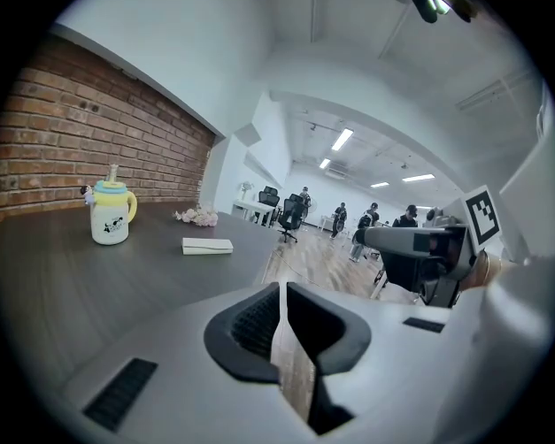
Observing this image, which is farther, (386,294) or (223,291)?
(386,294)

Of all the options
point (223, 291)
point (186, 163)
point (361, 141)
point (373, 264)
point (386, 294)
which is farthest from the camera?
point (373, 264)

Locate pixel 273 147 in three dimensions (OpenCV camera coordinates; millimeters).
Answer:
(-83, -1648, 2709)

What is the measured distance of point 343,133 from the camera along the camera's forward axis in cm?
252.6

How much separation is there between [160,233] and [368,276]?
337.8 cm

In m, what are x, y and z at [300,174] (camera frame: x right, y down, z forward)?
(0.899, -1.862, 5.024)

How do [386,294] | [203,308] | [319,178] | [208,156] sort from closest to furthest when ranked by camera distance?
1. [203,308]
2. [208,156]
3. [386,294]
4. [319,178]

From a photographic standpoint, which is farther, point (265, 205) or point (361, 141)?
point (361, 141)

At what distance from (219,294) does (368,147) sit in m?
4.66

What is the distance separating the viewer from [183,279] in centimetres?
26.2

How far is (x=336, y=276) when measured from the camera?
2.15 metres

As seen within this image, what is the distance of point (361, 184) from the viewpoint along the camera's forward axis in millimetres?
4805

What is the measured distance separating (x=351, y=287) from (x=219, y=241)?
2262 mm

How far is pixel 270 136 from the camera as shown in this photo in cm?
227.6

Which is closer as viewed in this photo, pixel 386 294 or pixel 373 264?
pixel 386 294

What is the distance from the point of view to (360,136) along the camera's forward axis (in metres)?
2.82

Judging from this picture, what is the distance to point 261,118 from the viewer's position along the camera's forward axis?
1.25 meters

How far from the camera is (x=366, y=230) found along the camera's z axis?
14.4 centimetres

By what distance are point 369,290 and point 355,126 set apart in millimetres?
3540

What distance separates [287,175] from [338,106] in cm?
400.7

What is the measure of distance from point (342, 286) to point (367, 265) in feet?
6.32

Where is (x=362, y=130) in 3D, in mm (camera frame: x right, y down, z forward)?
(2074, -2247, 2546)

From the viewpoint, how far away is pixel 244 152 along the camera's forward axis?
151.0cm
